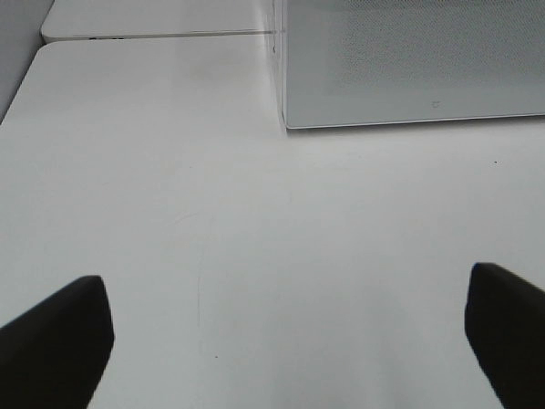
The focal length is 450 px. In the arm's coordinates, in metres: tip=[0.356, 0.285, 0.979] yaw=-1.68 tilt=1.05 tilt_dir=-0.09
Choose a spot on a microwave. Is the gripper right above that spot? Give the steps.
Microwave: at (357, 61)
Where the gripper would land: below the image
Gap right in the image ≈ 0.069 m
Gap up in the image ≈ 0.357 m
Image right, in the arm's axes = (cos(yaw), sin(yaw)) = (cos(-1.68), sin(-1.68)) = (-0.109, -0.994)
Image up, in the arm's axes = (-sin(yaw), cos(yaw)) = (0.994, -0.109)
Move = gap right × image right + gap up × image up = 0.069 × (-0.109, -0.994) + 0.357 × (0.994, -0.109) = (0.347, -0.107) m
New position = tip + move = (0.356, 0.285) + (0.347, -0.107) = (0.703, 0.178) m
Length of the move = √(0.347² + (-0.107)²) = 0.363 m
Lined up (within 0.02 m)? 0.363 ≥ 0.02, so no
